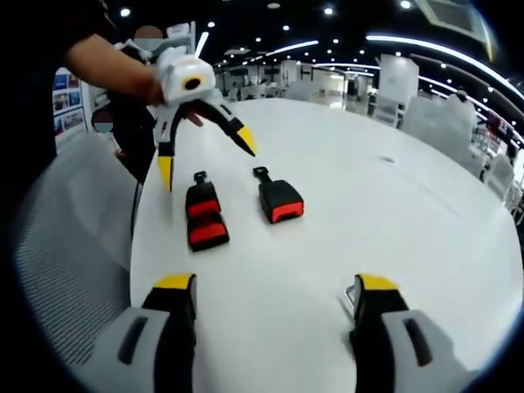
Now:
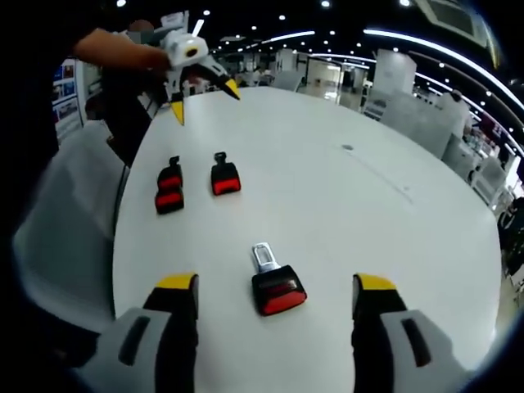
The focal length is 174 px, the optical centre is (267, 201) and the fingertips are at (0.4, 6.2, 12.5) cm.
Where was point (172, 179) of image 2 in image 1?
[208, 201]
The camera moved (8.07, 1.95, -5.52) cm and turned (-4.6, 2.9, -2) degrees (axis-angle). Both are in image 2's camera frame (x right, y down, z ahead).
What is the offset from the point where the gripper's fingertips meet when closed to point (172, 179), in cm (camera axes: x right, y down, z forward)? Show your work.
Match in image 1: (208, 201)
Lens distortion: too large to triangulate
Depth by eye ≈ 28.2 cm
Right of the camera ≈ -17.4 cm
Down from the camera ≈ -4.0 cm
From the fingertips = (right, down, depth) − fingertips = (-17.4, -4.0, 28.2) − (0.4, 6.2, 12.5) = (-17.8, -10.2, 15.7) cm
Between the fingers? no
